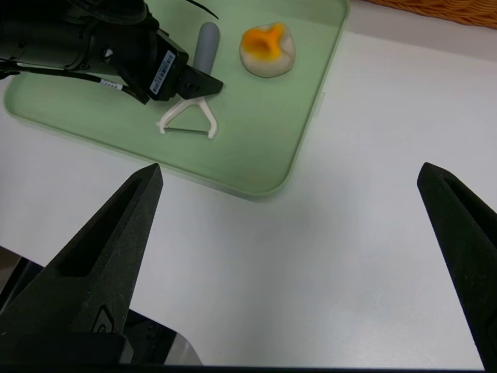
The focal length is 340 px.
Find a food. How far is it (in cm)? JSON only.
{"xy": [267, 51], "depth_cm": 34.5}
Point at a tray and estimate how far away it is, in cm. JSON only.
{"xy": [242, 161], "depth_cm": 35.7}
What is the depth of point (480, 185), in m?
0.32
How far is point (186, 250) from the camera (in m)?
0.34
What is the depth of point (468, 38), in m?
0.36
